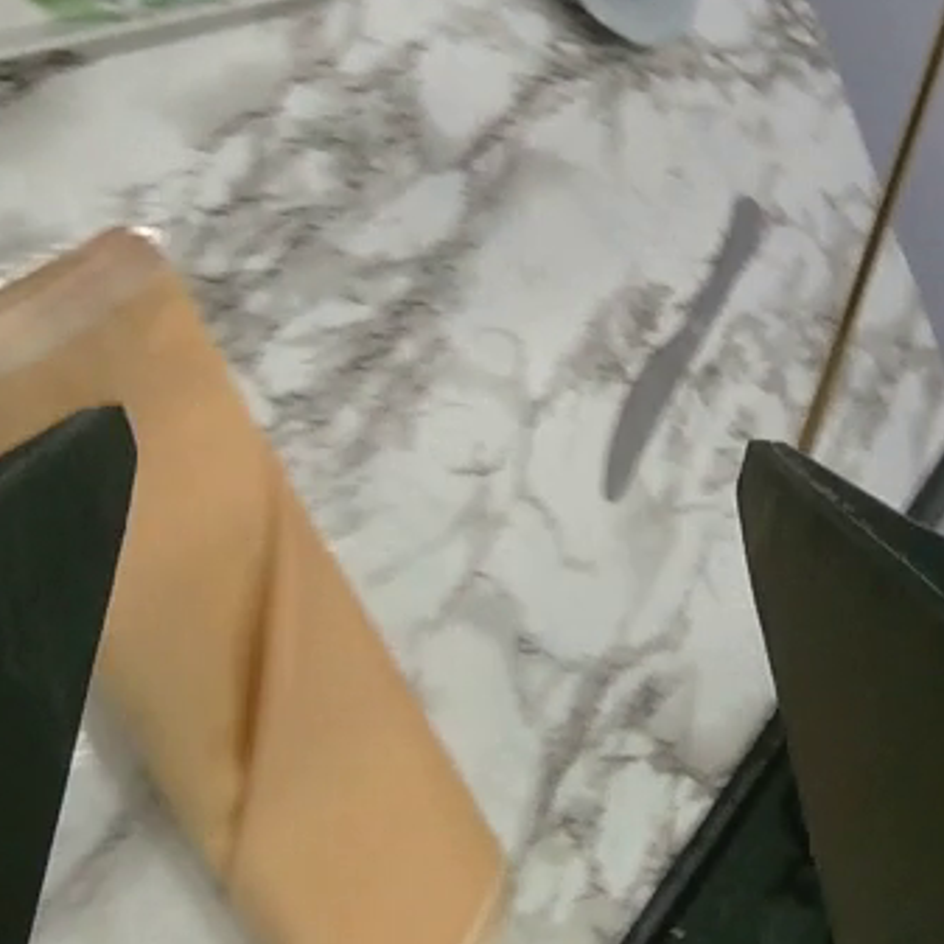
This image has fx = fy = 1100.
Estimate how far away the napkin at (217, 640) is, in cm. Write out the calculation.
Real span ≈ 7.9 cm
Edges: (111, 700), (340, 571)
Span in the image = sqrt((340 - 111)^2 + (700 - 571)^2) = 263 px
Depth = focal length * real span / span in the image = 1100 * 7.9 / 263 = 33.0 cm
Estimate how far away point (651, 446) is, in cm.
50.9
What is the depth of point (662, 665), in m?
0.483
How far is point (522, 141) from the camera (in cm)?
48.5
